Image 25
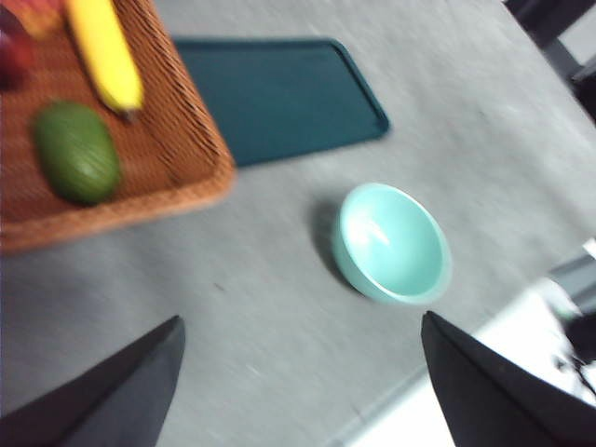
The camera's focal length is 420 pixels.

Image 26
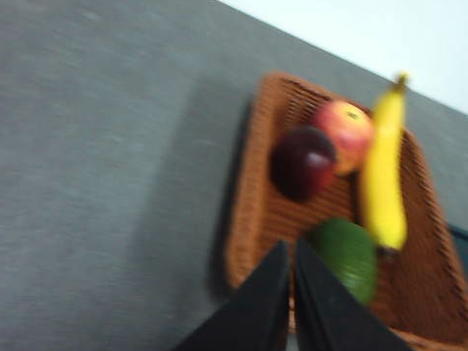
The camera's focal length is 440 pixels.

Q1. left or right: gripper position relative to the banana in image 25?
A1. Right

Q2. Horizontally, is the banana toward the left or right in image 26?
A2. Right

